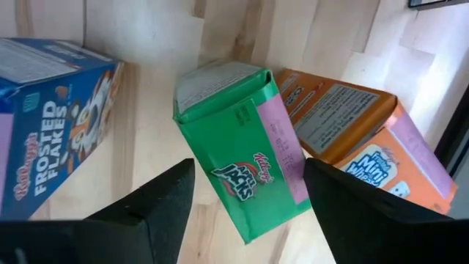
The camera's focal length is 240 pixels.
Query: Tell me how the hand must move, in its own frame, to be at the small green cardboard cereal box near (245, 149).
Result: Left by 0.005 m, up by 0.015 m, back by 0.007 m.
